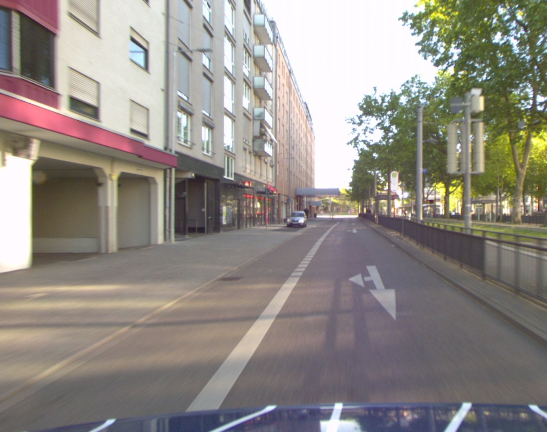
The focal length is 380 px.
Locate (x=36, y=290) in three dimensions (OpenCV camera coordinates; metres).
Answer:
(-4.63, 1.51, 8.69)

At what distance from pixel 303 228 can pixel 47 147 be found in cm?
2344

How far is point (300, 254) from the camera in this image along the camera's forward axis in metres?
14.3

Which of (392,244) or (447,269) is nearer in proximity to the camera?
(447,269)

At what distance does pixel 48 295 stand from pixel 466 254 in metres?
8.45

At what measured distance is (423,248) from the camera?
12.1 metres

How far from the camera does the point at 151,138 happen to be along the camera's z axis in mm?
17065

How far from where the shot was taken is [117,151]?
1239 cm

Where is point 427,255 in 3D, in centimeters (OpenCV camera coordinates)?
(484, 122, 1114)

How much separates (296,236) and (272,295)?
16.5 metres

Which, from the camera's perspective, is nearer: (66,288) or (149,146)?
(66,288)

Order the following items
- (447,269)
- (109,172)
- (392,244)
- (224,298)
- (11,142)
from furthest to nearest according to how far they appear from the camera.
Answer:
(392,244)
(109,172)
(11,142)
(447,269)
(224,298)

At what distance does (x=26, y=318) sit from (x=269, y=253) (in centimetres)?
919

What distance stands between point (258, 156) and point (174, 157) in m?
20.0

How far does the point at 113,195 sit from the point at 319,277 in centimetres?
855

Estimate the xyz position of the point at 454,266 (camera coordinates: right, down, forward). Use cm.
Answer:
(464, 128, 900)

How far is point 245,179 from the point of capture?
31.9 metres

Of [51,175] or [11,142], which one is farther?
[51,175]

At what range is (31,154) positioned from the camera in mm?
10134

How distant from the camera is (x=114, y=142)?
40.1ft

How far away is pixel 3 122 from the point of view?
8.69 m

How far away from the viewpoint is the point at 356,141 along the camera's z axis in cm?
2728

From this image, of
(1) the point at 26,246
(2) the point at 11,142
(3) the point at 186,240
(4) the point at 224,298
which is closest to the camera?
(4) the point at 224,298
